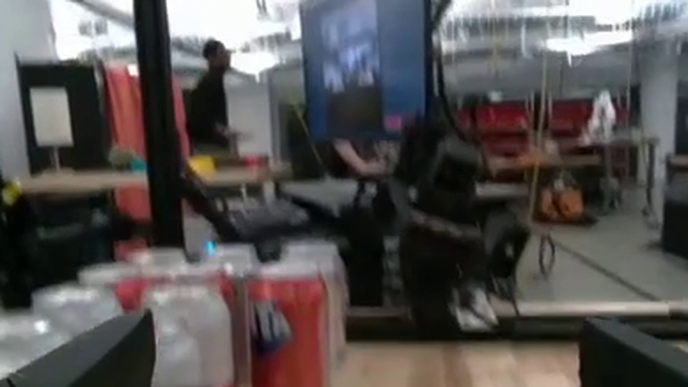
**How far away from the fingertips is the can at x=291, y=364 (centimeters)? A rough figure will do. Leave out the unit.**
36

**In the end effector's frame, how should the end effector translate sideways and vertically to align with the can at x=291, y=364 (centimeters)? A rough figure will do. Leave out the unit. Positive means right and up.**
(-3, -20)

